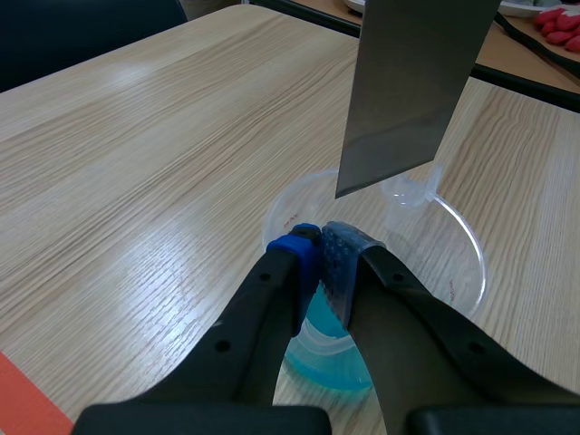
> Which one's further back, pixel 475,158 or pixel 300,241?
pixel 475,158
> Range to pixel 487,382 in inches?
around 2.3 inches
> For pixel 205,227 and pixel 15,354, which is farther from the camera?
pixel 205,227
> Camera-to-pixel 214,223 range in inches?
around 10.2 inches
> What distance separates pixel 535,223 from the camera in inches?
around 11.4 inches
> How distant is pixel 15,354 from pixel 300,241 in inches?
around 7.1 inches
